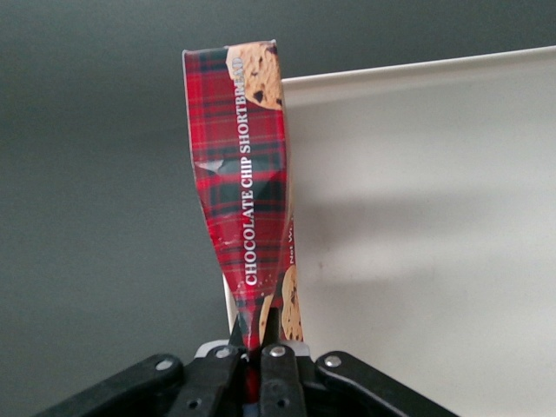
**Question:** From the camera, how far is the spot at pixel <537, 326>? Reply in plain English.
**Answer:** Estimated at 233mm.

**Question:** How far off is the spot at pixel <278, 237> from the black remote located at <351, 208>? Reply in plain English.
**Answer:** This image doesn't seem to have a black remote in it.

**Question:** Where in the image can you see a plaid box?
**Answer:** <248, 191>

**Question:** At which pixel can you see a cream tray, and how far away, in millimetres?
**Answer:** <426, 234>, 233mm

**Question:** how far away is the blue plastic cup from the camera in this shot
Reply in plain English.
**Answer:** I don't see any blue plastic cup in this image.

